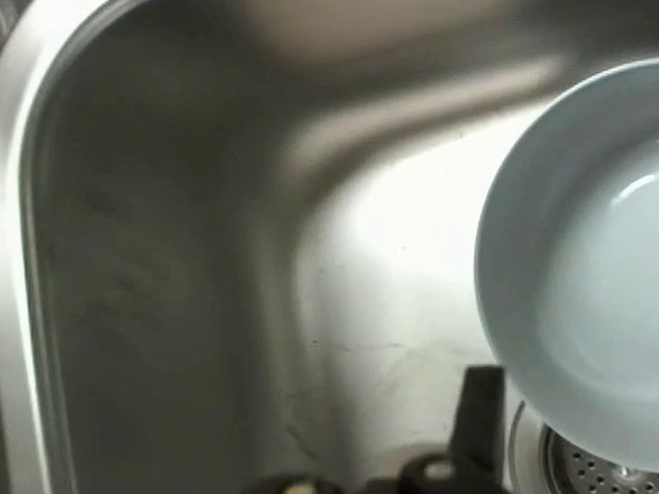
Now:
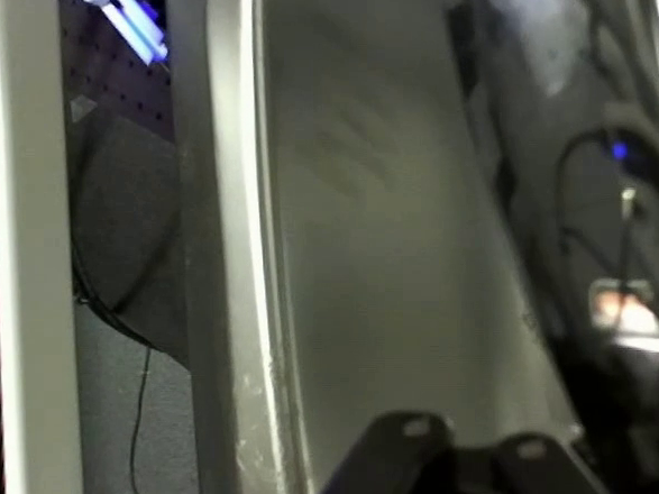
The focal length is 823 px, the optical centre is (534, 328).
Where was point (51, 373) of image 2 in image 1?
out of view
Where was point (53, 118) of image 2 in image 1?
out of view
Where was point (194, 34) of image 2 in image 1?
out of view
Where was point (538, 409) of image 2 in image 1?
out of view
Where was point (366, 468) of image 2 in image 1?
on the gripper
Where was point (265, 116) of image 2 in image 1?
[40, 299]
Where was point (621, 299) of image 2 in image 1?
out of view
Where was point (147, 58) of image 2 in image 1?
out of view
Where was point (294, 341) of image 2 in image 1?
out of view
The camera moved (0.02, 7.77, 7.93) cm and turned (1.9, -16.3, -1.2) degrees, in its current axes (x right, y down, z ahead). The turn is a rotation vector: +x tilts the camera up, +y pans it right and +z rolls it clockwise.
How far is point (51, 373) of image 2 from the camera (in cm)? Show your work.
In image 1: out of view, so can't triangulate
Depth ≈ 27.9 cm
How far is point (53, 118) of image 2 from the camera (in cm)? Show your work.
In image 1: out of view, so can't triangulate
Depth ≈ 29.7 cm
